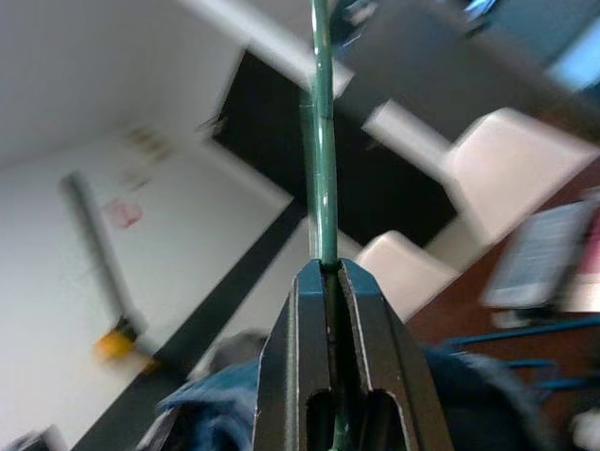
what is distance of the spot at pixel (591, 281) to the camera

Roughly 19.0 inches

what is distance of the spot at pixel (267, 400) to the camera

Roughly 2.7 inches

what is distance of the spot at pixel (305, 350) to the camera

Roughly 2.9 inches

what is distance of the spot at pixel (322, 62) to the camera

Roughly 4.5 inches

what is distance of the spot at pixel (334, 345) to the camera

Roughly 3.5 inches

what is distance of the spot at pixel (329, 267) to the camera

Roughly 4.0 inches

